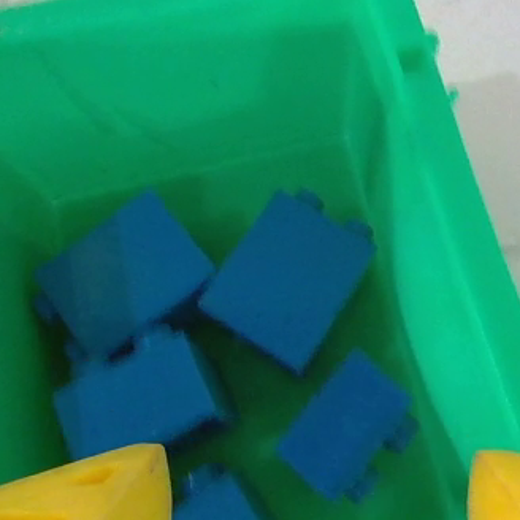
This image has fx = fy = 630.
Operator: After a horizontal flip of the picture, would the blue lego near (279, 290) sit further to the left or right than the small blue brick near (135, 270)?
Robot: Left.
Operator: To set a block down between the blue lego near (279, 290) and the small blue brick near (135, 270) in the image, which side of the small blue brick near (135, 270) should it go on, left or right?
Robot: Right.
